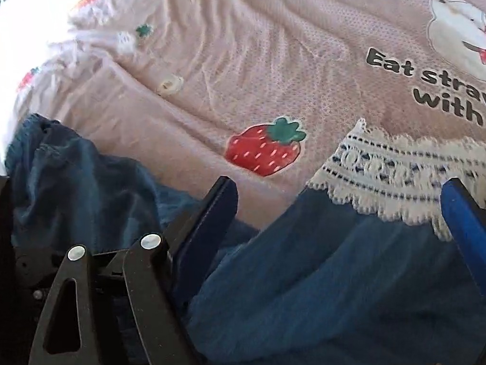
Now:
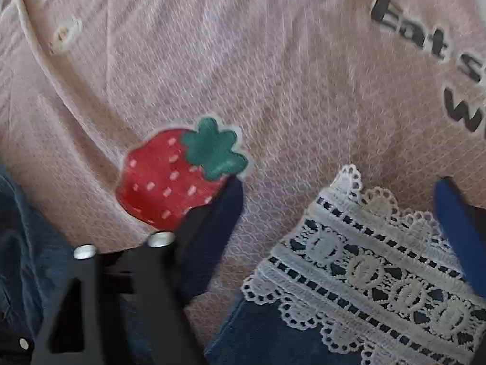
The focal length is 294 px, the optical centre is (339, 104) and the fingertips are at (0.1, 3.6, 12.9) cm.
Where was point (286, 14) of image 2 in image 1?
[319, 65]
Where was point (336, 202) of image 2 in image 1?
[354, 133]
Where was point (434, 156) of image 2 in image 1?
[410, 119]
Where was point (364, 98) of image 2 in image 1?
[366, 98]
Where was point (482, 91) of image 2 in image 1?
[438, 87]
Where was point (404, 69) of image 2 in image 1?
[388, 82]
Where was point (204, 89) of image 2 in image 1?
[277, 104]
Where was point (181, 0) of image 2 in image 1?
[255, 63]
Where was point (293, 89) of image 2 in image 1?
[327, 98]
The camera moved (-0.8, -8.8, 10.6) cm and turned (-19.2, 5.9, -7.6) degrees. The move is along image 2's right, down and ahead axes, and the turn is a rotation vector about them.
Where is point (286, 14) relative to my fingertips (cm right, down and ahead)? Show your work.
Match in image 1: (319, 65)
Lens distortion: small
With the camera's turn undone = (319, 65) rotated by (19.2, -5.9, 7.6) degrees = (297, -50)
Parallax in y = -50 − 14 = -64 px
Pixels from centre = -50 − 104 = -154 px
Depth = (focal length × move down − pixels from centre × move ahead) ÷ parallax = (294 × (-8.8) − (-154) × 10.6) ÷ (-64) = (-2587.2 − (-1632.4)) ÷ (-64) = -954.8 ÷ (-64) = 14.9 cm
Right of the camera ≈ -2.8 cm
Down from the camera ≈ -4.8 cm
Offset = (right, down, depth) − fingertips = (-2.8, -4.8, 14.9) − (0.1, 3.6, 12.9) = (-2.9, -8.4, 2.0) cm
If I closed now, would that point be between the fingertips? no
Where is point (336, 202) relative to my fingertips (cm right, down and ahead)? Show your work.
Match in image 1: (354, 133)
Lens distortion: small
With the camera's turn undone = (354, 133) rotated by (19.2, -5.9, 7.6) degrees = (326, 33)
Parallax in y = 33 − 202 = -169 px
Pixels from centre = 33 − 104 = -71 px
Depth = (focal length × move down − pixels from centre × move ahead) ÷ parallax = (294 × (-8.8) − (-71) × 10.6) ÷ (-169) = (-2587.2 − (-752.6)) ÷ (-169) = -1834.6 ÷ (-169) = 10.9 cm
Right of the camera ≈ -0.1 cm
Down from the camera ≈ 3.8 cm
Offset = (right, down, depth) − fingertips = (-0.1, 3.8, 10.9) − (0.1, 3.6, 12.9) = (-0.2, 0.2, -2.0) cm
If I closed now, would that point be between the fingertips? yes
